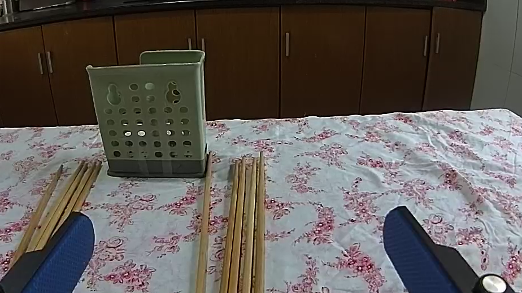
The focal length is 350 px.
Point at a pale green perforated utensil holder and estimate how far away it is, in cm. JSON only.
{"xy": [150, 106], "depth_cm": 38.6}
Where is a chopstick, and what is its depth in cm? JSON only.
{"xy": [207, 195], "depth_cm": 37.7}
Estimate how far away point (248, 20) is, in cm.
152.6
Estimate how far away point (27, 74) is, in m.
1.536
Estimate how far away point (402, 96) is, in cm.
169.6
